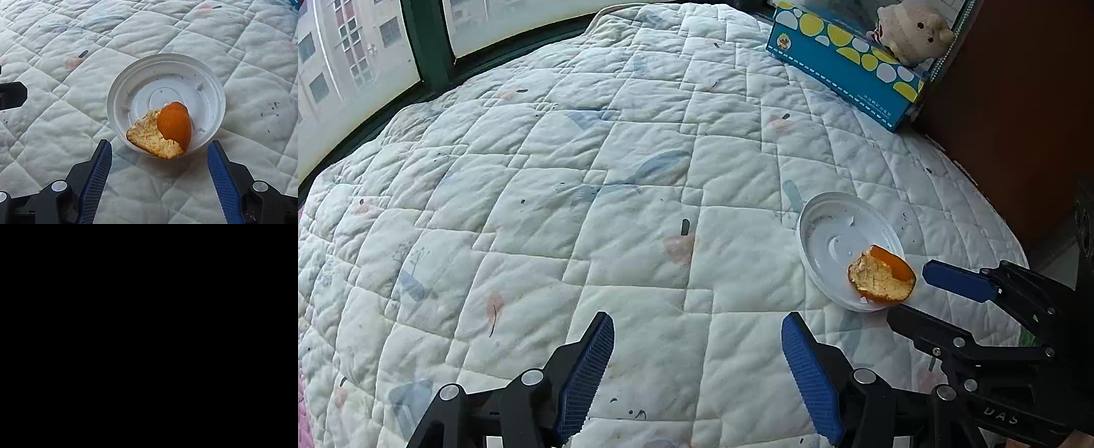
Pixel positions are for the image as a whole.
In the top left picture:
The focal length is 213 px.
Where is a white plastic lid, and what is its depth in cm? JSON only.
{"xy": [185, 88], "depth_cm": 19.4}
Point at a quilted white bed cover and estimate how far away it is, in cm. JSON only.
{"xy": [123, 13], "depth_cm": 27.4}
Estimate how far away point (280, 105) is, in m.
0.174
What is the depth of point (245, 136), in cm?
16.1
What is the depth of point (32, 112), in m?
0.192
